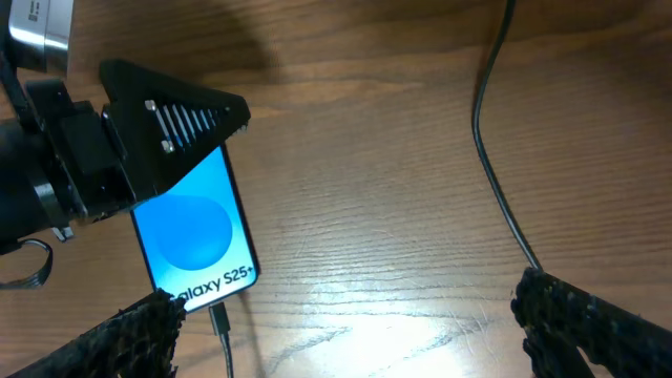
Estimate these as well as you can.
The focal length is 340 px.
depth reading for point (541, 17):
232 millimeters
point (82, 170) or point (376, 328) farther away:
point (376, 328)
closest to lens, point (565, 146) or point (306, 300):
point (565, 146)
